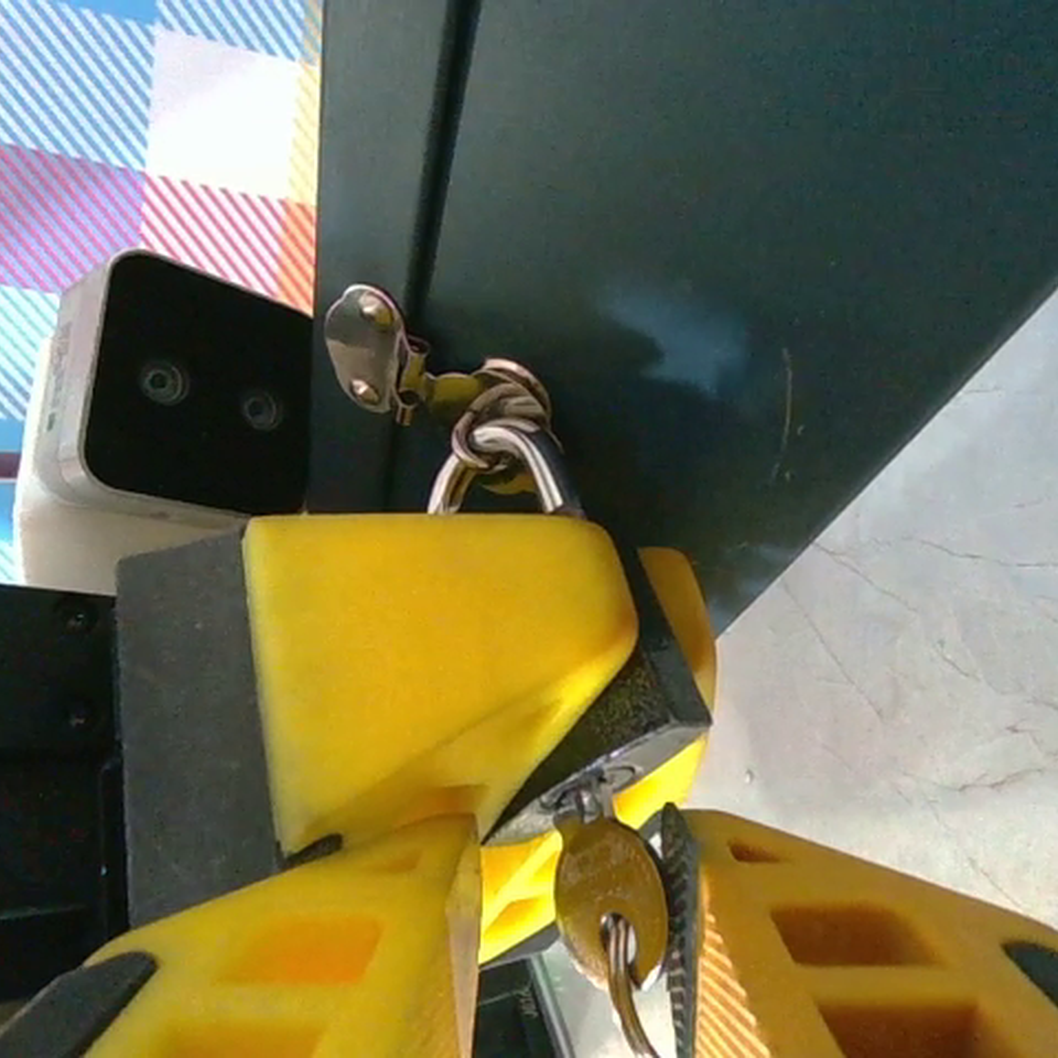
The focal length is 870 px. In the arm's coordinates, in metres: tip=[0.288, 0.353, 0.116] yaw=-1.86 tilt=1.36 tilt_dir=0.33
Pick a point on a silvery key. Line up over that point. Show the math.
Silvery key: pixel (609, 893)
Where the gripper would land: (572, 858)
Gap right in the image ≈ 0.004 m
Gap up in the image ≈ -0.004 m
Image right, in the arm's axes = (cos(yaw), sin(yaw)) = (cos(-1.86), sin(-1.86)) = (-0.285, -0.958)
Image up, in the arm's axes = (-sin(yaw), cos(yaw)) = (0.958, -0.285)
Move = gap right * image right + gap up * image up = 0.004 * (-0.285, -0.958) + (-0.004) * (0.958, -0.285) = (-0.005, -0.003) m
Target = tip + move = (0.288, 0.353) + (-0.005, -0.003) = (0.283, 0.350) m
Length of the move = sqrt((-0.005)^2 + (-0.003)^2) = 0.006 m
Lined up before moving (within 0.02 m)? 0.006 < 0.02, so yes
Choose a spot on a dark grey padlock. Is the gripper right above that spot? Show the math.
Dark grey padlock: pixel (662, 688)
Where the gripper would land: (572, 858)
Gap right in the image ≈ 0.019 m
Gap up in the image ≈ 0.014 m
Image right, in the arm's axes = (cos(yaw), sin(yaw)) = (cos(-1.86), sin(-1.86)) = (-0.285, -0.958)
Image up, in the arm's axes = (-sin(yaw), cos(yaw)) = (0.958, -0.285)
Move = gap right * image right + gap up * image up = 0.019 * (-0.285, -0.958) + 0.014 * (0.958, -0.285) = (0.008, -0.022) m
Target = tip + move = (0.288, 0.353) + (0.008, -0.022) = (0.296, 0.331) m
Length of the move = sqrt(0.008^2 + (-0.022)^2) = 0.023 m
Lined up (within 0.02 m)? 0.023 >= 0.02, so no
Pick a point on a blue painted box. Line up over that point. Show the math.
Blue painted box: pixel (790, 221)
Where the gripper would land: (572, 858)
Gap right in the image ≈ 0.046 m
Gap up in the image ≈ 0.049 m
Image right, in the arm's axes = (cos(yaw), sin(yaw)) = (cos(-1.86), sin(-1.86)) = (-0.285, -0.958)
Image up, in the arm's axes = (-sin(yaw), cos(yaw)) = (0.958, -0.285)
Move = gap right * image right + gap up * image up = 0.046 * (-0.285, -0.958) + 0.049 * (0.958, -0.285) = (0.034, -0.058) m
Target = tip + move = (0.288, 0.353) + (0.034, -0.058) = (0.322, 0.295) m
Length of the move = sqrt(0.034^2 + (-0.058)^2) = 0.067 m
Lined up before moving (within 0.02 m)? 0.067 >= 0.02, so no
